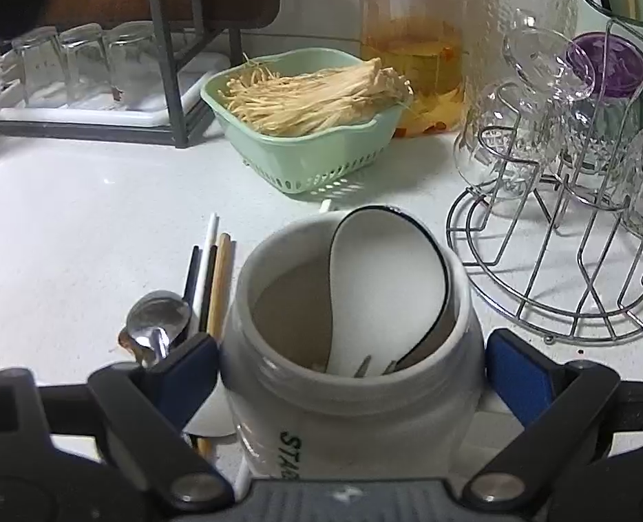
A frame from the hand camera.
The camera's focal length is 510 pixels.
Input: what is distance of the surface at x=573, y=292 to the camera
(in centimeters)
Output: The camera is separated from the surface at x=573, y=292 by 29.6 cm.
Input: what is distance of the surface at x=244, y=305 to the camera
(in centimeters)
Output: The camera is separated from the surface at x=244, y=305 by 11.9 cm.
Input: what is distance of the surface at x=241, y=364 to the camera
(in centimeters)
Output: The camera is separated from the surface at x=241, y=364 by 11.6 cm.
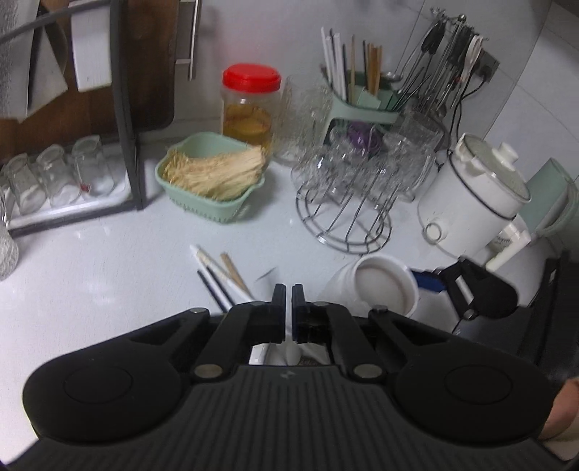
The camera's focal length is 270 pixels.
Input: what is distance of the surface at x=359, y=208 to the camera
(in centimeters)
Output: The camera is separated from the surface at x=359, y=208 by 41.8 cm.
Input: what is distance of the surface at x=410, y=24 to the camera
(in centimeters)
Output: The camera is separated from the surface at x=410, y=24 by 41.0 cm.
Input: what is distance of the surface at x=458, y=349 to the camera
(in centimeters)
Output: The camera is separated from the surface at x=458, y=349 by 6.0 cm.
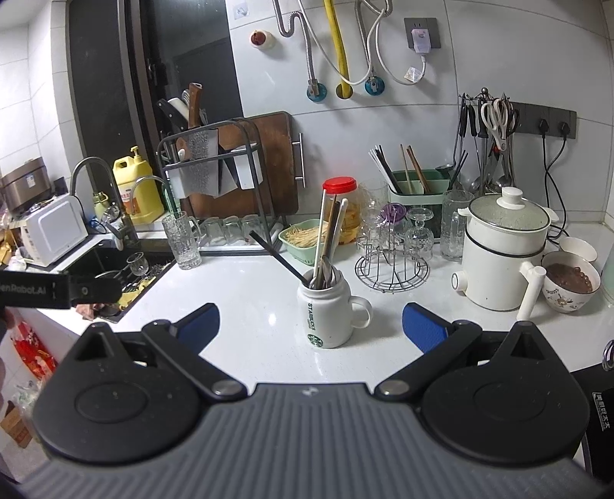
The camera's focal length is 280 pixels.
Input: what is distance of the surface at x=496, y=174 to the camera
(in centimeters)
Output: The camera is separated from the surface at x=496, y=174 by 60.0 cm.
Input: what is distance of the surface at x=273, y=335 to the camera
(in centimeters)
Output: The camera is separated from the surface at x=273, y=335 by 50.1 cm.
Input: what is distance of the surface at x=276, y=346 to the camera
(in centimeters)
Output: The camera is separated from the surface at x=276, y=346 by 47.4 cm.
